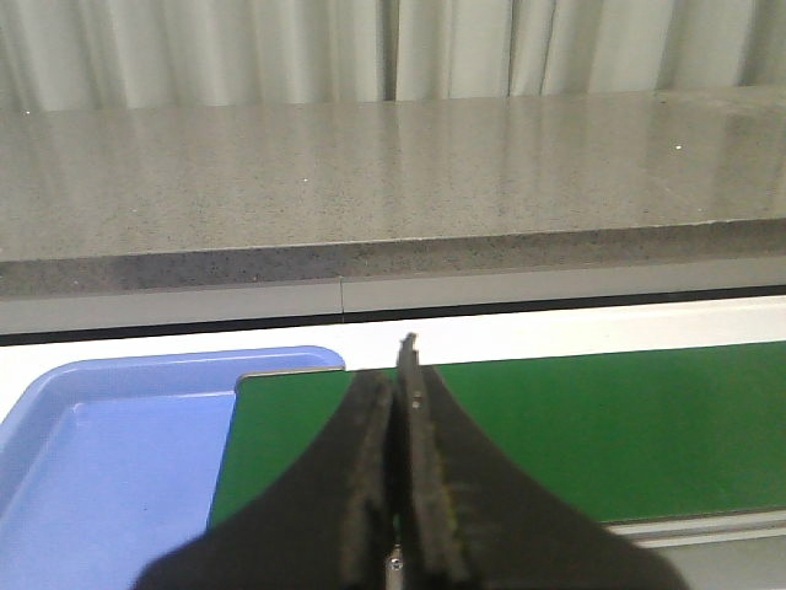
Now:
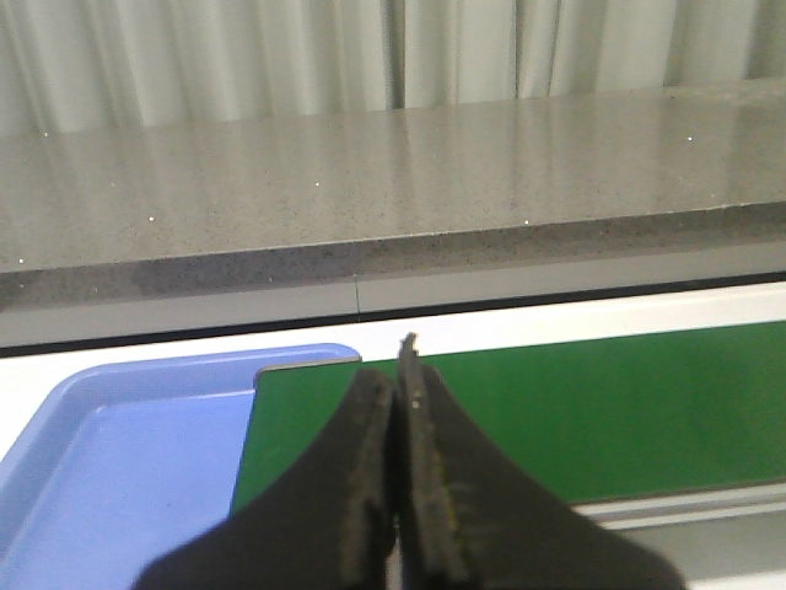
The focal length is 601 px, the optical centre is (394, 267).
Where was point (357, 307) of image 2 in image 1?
[342, 308]
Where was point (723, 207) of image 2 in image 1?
[709, 222]
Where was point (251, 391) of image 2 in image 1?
[230, 393]
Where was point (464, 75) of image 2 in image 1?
[457, 70]
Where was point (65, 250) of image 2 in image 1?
[45, 240]
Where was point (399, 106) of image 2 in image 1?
[390, 98]
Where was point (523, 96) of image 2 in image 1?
[516, 93]
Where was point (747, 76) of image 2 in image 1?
[739, 83]
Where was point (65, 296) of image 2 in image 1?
[44, 288]
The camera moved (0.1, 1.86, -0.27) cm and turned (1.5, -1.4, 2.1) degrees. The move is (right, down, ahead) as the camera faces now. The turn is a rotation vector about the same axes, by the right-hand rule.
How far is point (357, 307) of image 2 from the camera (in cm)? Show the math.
Match in image 1: (342, 308)
Lens distortion: small
With the camera's turn undone = (342, 308) rotated by (-1.5, 1.4, -2.1) degrees = (358, 325)
Disparity in y = 325 - 307 = 18 px
Pixels from centre = 325 - 267 = 58 px
Depth = (focal length · move down - pixels from centre · move ahead) / disparity = (601 · 1.86 - 58 · (-0.27)) / 18 = (1117.86 - (-15.66)) / 18 = 1133.52 / 18 = 63.0 cm
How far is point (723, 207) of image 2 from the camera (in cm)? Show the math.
Match in image 1: (709, 222)
Lens distortion: small
With the camera's turn undone = (709, 222) rotated by (-1.5, 1.4, -2.1) degrees = (726, 225)
Disparity in y = 225 - 207 = 18 px
Pixels from centre = 225 - 267 = -42 px
Depth = (focal length · move down - pixels from centre · move ahead) / disparity = (601 · 1.86 - (-42) · (-0.27)) / 18 = (1117.86 - 11.34) / 18 = 1106.52 / 18 = 61.5 cm
